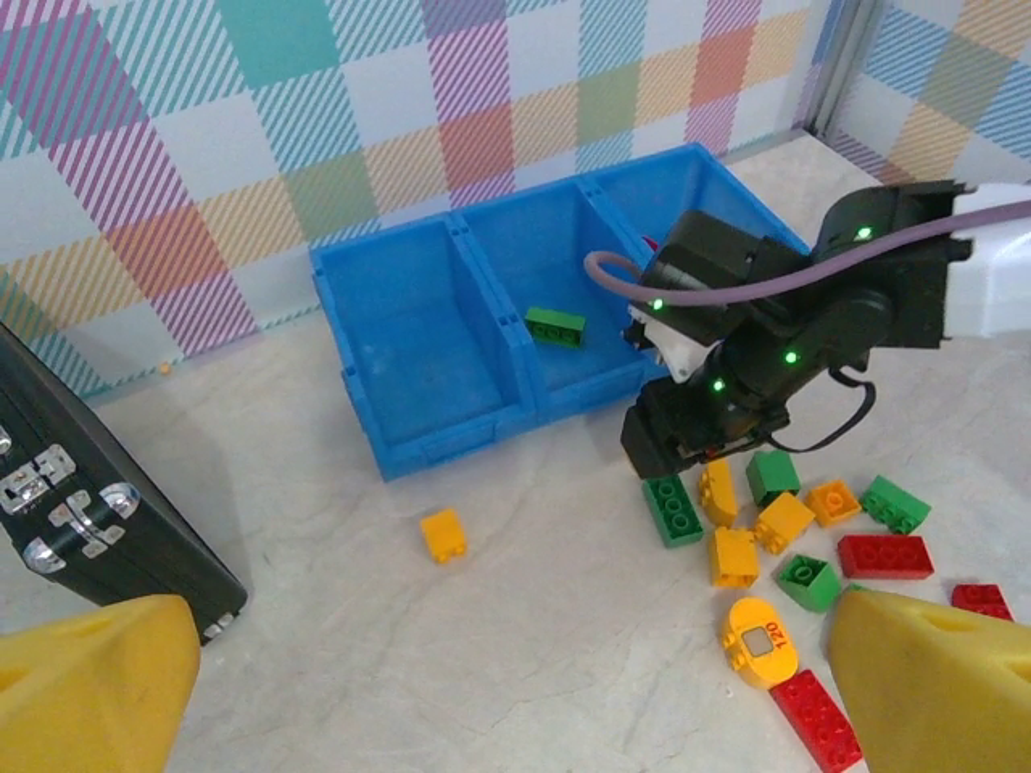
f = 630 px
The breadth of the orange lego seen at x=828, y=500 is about 3.9 centimetres.
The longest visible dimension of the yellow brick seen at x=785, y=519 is 4.9 centimetres.
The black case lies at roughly 35.9 centimetres from the camera.
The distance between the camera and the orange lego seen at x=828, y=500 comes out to 55.8 centimetres.
